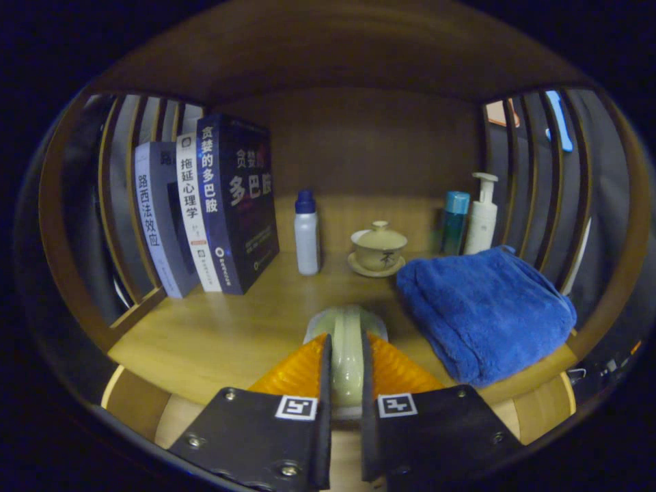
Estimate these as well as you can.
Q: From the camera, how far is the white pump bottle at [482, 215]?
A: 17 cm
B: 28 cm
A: B
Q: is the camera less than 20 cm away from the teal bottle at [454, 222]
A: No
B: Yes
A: A
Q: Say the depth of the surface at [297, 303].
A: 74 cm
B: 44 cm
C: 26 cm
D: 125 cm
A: C
